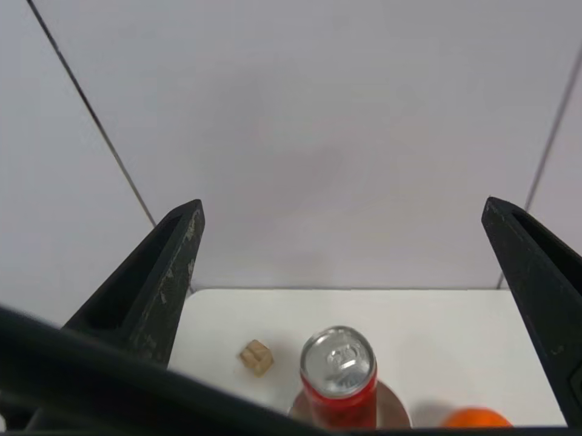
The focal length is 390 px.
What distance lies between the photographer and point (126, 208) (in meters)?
0.45

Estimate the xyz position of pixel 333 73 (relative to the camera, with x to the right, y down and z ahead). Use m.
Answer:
(0.035, -0.116, 0.312)

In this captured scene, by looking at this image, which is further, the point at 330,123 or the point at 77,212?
the point at 77,212

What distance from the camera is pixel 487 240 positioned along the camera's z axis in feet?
1.36

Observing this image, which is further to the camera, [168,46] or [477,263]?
[477,263]

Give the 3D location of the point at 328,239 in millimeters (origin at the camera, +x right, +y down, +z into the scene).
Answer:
(44, 25, 451)

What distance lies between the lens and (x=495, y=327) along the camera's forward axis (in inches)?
17.14

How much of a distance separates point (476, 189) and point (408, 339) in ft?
0.62

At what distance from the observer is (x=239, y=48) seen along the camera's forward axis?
1.014ft

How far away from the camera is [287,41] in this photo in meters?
0.30

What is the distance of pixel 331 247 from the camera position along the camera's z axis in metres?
0.46

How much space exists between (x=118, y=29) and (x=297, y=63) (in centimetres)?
14.5

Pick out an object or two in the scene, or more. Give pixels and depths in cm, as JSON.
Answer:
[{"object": "bowl", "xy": [396, 410], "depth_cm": 34.9}]

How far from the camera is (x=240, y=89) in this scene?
1.096ft

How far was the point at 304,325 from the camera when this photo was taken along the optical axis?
1.581 ft

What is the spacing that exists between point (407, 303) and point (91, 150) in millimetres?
392

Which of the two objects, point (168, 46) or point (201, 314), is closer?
point (168, 46)

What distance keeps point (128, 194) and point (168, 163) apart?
6.6cm
